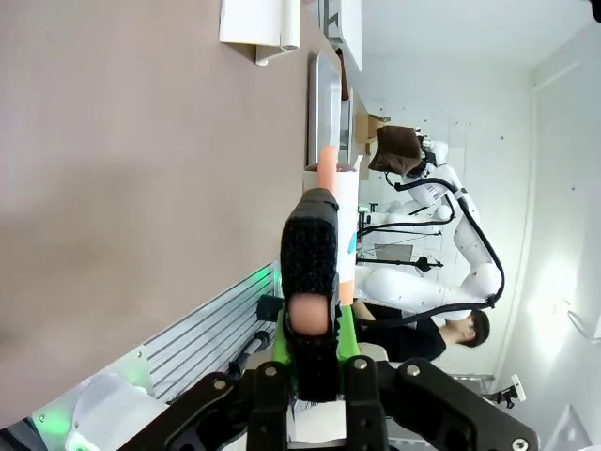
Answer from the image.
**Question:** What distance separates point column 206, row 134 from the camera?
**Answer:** 40.2 cm

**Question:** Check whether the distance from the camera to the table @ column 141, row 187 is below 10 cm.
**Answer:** no

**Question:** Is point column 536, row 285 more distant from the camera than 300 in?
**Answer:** no

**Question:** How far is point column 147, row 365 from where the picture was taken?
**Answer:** 50.0 cm

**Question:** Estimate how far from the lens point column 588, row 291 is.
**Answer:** 203.8 cm

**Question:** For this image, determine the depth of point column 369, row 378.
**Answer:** 9.9 cm

